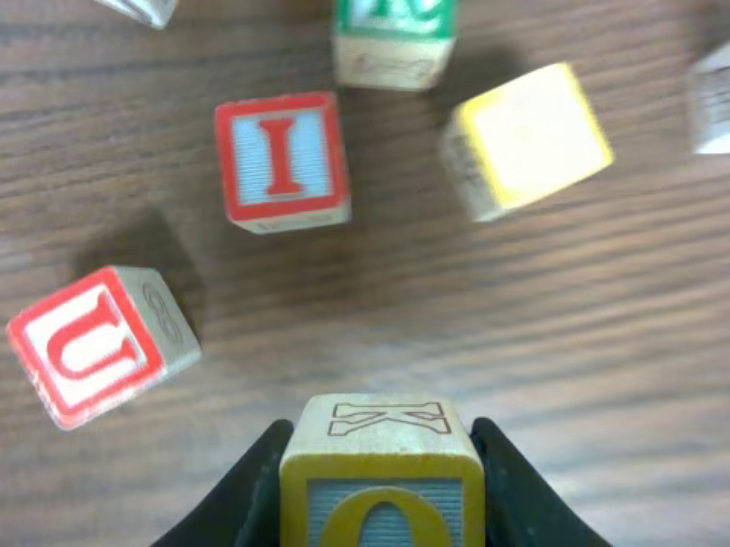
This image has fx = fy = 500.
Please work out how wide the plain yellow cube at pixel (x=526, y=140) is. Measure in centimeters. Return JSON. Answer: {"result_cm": 3.0}
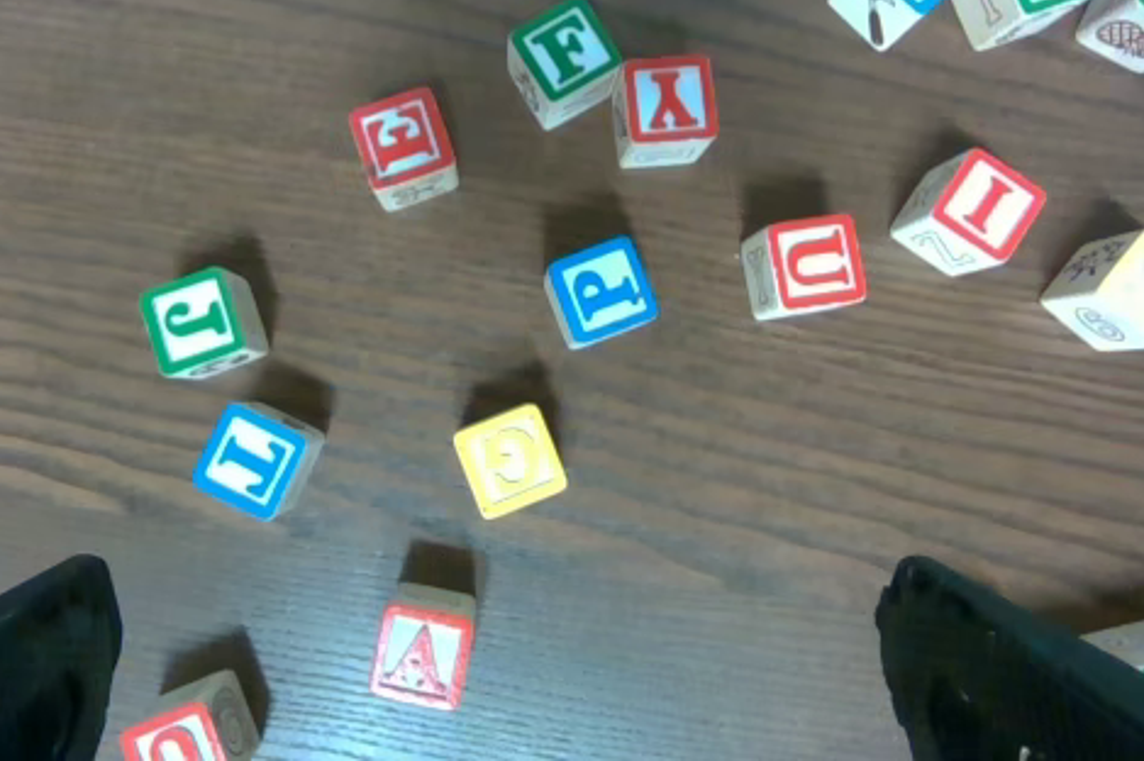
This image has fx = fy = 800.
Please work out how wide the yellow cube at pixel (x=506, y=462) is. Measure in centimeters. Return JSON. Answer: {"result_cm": 3.1}
